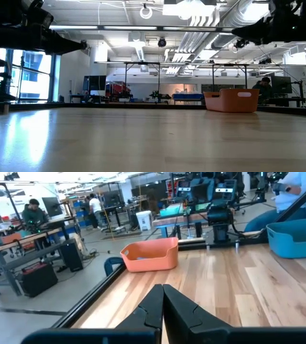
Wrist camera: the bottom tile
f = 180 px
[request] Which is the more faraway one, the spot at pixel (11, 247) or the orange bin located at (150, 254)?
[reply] The spot at pixel (11, 247)
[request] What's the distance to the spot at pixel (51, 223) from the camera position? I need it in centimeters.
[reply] 376.1 centimeters
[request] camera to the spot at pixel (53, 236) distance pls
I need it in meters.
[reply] 3.825 meters
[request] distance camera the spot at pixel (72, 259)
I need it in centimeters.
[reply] 348.5 centimeters
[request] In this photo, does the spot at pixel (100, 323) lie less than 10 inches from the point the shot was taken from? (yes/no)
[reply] No
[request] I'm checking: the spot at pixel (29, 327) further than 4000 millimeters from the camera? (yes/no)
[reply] No
